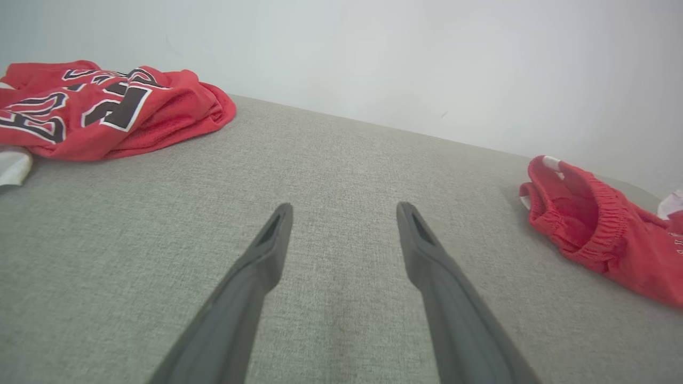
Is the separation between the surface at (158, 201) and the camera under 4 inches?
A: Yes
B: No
B
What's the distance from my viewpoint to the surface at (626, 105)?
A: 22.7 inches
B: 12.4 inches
A
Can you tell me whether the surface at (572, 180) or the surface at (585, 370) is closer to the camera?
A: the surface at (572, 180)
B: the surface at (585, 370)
B
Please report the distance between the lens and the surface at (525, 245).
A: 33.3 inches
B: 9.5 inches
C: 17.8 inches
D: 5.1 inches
B
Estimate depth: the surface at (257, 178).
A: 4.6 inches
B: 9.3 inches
B
